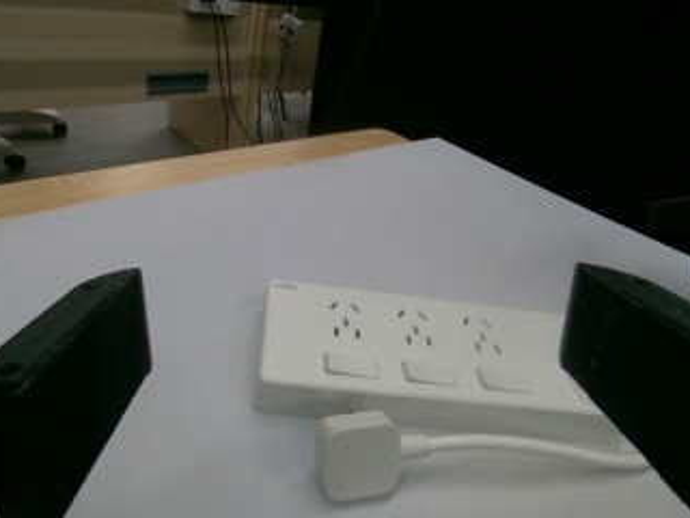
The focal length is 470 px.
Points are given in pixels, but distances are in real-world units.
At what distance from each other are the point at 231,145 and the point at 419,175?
1.320 metres

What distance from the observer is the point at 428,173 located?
1.906 feet

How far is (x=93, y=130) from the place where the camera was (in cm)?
188.3

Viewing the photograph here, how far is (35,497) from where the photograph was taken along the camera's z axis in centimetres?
6.0

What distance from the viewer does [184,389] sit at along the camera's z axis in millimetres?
246

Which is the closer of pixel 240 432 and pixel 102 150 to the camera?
pixel 240 432

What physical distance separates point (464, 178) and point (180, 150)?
1.579 metres

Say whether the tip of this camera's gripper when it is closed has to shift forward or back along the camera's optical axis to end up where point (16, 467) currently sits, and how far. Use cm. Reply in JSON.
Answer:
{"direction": "back", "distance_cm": 5.6}

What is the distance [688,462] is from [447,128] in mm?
1294

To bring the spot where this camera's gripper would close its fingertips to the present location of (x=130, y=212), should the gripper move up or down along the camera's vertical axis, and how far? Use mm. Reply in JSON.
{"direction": "up", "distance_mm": 46}

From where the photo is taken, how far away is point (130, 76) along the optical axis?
133.6 centimetres

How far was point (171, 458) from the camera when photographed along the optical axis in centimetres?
21.4

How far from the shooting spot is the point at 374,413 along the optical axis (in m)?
0.222

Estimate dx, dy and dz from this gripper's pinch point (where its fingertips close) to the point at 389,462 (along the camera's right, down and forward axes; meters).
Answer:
(0.020, 0.086, 0.103)

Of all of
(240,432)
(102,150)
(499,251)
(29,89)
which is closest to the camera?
(240,432)

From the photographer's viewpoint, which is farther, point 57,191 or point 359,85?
point 359,85

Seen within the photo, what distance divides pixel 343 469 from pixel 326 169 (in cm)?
37.4

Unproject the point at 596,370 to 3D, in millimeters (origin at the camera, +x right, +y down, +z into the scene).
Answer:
(48, 21, 93)

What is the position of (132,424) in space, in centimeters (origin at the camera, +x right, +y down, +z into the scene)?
(-10.5, 8.2, 22.3)

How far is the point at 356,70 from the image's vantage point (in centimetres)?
149.0

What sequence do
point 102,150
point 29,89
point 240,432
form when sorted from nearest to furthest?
point 240,432
point 29,89
point 102,150

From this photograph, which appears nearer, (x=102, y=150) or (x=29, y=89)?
(x=29, y=89)

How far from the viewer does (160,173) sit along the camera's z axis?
47.6 centimetres

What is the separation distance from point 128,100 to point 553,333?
141.5 cm

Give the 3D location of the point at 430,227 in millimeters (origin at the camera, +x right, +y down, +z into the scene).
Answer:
(82, -31, 464)

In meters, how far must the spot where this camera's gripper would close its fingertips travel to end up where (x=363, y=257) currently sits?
0.279

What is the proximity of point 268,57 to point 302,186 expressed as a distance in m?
1.308
